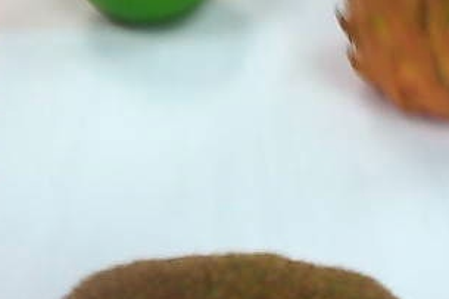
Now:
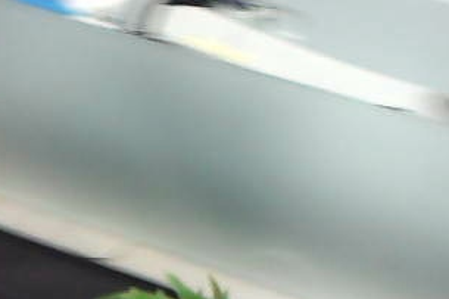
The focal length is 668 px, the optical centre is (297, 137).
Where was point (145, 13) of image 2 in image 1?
out of view
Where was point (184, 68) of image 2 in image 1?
out of view
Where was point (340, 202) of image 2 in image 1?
out of view
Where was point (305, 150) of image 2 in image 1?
out of view
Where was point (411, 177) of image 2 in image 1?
out of view
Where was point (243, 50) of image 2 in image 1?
out of view
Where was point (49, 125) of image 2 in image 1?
out of view
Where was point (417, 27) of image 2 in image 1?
out of view
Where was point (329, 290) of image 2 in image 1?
out of view
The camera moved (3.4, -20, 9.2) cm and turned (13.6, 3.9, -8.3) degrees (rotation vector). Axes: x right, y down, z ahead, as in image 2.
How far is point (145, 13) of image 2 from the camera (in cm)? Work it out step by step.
Match in image 1: out of view, so can't triangulate
Depth ≈ 56.8 cm
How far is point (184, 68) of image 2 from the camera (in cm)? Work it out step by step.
Match in image 1: out of view, so can't triangulate
Depth ≈ 44.3 cm
